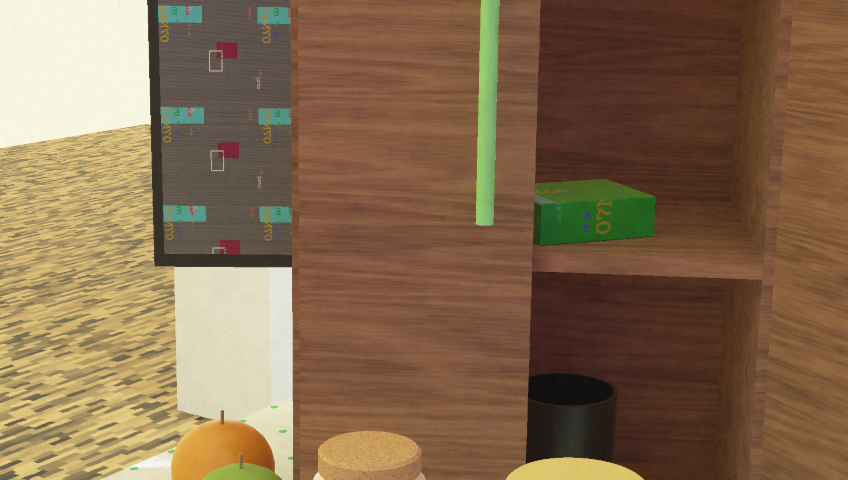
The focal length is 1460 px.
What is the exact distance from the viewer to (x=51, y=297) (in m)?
4.138

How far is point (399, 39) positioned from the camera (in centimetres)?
89.7

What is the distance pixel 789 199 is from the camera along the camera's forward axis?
0.903 metres

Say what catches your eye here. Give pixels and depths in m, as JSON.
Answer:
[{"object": "mug", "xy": [571, 421], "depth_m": 1.026}]

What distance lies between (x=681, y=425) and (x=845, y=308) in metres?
0.300

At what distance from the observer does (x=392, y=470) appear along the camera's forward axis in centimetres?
83.4

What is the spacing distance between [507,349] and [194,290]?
7.436 feet

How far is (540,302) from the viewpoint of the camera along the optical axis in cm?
113.7

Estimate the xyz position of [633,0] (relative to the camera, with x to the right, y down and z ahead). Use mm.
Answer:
(155, -177, 1079)

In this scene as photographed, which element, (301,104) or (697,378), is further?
(697,378)

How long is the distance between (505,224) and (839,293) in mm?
206

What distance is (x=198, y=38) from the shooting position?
4.042 ft

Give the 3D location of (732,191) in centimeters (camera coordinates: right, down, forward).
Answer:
(23.1, -3.6, 109.6)

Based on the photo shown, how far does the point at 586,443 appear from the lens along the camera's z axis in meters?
1.032

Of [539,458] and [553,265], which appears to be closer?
[553,265]

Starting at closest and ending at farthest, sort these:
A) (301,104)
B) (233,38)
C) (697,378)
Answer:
(301,104), (697,378), (233,38)

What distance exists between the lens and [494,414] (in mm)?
945

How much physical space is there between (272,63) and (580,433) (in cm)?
42.7
